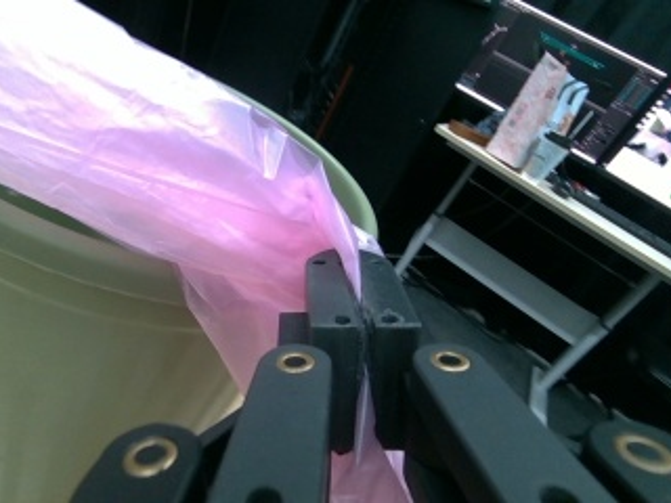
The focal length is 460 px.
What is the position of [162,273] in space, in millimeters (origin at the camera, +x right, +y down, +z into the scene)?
(-41, 5, 106)

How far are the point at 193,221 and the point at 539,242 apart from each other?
197.1 centimetres

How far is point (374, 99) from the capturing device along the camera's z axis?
179.7 centimetres

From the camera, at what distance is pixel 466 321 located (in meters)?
2.090

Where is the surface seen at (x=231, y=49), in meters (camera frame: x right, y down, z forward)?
(-0.334, -0.651, 1.441)

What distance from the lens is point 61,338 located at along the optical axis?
0.143 meters

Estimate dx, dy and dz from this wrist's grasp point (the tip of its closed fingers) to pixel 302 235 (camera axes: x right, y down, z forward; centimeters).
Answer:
(-1.0, -1.1, 1.1)

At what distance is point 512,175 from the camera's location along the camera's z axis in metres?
1.366

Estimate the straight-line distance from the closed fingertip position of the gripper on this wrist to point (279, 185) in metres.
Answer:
0.031

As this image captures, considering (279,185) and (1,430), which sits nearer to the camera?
(279,185)

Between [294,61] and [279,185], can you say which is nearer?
[279,185]

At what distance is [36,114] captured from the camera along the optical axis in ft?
0.339

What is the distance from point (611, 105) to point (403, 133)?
0.693m

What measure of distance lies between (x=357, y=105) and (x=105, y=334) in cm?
184.8

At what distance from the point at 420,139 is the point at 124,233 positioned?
158.1 cm

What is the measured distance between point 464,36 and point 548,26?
1.038ft

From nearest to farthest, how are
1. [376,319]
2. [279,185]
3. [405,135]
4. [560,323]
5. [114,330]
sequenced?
[376,319] → [279,185] → [114,330] → [405,135] → [560,323]

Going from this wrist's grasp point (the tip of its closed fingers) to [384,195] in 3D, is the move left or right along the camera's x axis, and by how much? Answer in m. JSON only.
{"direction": "right", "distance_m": 0.181}

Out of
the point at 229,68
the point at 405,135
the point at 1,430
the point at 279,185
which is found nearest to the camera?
the point at 279,185

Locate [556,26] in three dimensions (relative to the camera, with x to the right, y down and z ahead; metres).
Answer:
(0.742, -0.759, 1.576)

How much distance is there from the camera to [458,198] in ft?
6.249

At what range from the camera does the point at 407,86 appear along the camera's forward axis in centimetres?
166.2

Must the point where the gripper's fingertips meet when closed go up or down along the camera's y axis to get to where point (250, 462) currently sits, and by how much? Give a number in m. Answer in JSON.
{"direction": "down", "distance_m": 0.017}

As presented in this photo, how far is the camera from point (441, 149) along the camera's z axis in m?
1.805

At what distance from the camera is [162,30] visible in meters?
1.336

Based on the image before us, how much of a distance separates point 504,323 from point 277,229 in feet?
7.134
